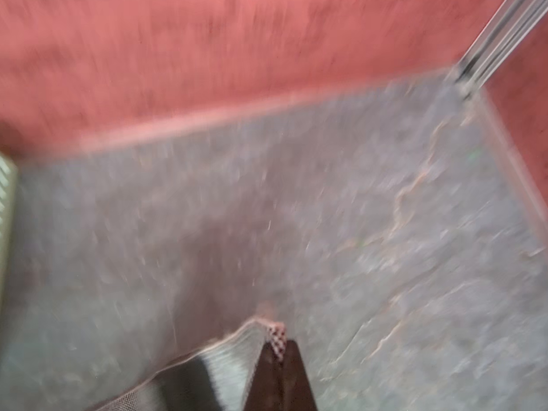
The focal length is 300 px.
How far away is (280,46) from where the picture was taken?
1.077 feet

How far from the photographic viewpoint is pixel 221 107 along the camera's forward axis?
1.284ft

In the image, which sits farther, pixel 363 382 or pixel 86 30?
pixel 363 382

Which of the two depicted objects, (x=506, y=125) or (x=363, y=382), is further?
(x=506, y=125)

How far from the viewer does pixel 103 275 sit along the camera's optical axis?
0.360 meters

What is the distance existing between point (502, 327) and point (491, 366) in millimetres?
40

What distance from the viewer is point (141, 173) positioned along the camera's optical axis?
401 millimetres

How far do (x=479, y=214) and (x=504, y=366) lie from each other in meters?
0.154

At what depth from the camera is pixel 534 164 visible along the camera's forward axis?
0.376m

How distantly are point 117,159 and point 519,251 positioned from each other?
1.690 ft

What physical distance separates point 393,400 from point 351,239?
0.513 feet

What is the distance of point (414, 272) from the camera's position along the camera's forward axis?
0.346 meters

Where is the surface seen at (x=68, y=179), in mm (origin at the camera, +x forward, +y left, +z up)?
(401, 275, 33)

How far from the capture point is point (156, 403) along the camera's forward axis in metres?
0.315

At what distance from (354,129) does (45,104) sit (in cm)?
36.6

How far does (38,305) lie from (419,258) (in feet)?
1.463

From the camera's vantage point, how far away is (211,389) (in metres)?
0.317

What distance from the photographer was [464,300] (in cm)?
33.5

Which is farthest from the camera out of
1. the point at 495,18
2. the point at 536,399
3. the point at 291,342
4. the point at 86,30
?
the point at 495,18

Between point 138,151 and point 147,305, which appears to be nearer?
point 147,305

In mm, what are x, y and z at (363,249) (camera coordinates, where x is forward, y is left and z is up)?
(357, -106, -48)

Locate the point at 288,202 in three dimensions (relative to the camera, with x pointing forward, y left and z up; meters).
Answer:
(0.379, -0.019, 0.005)

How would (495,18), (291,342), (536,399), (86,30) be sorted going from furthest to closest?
(495,18), (536,399), (86,30), (291,342)
